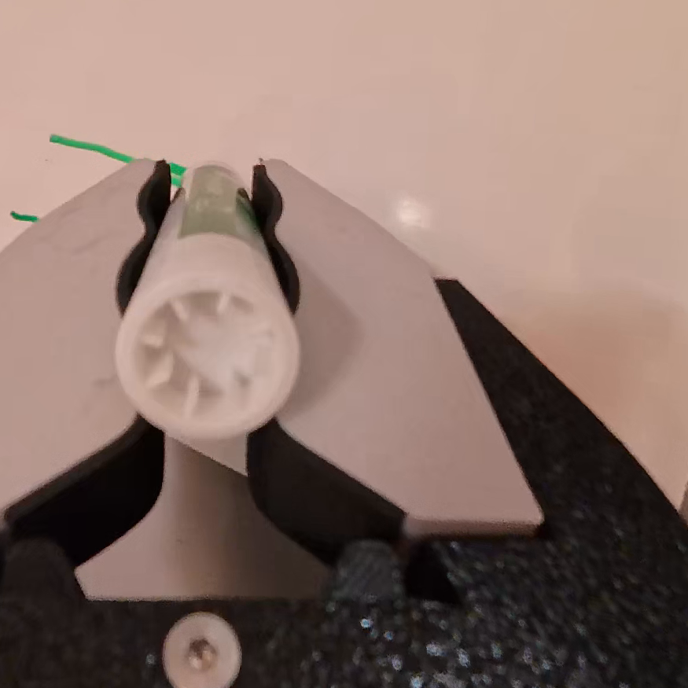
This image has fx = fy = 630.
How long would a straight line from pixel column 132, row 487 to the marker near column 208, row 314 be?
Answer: ~2.3 cm
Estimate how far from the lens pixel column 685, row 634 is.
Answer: ~6.8 cm
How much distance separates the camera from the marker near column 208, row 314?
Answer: ~6.4 cm
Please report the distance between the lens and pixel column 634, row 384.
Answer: ~17.1 cm
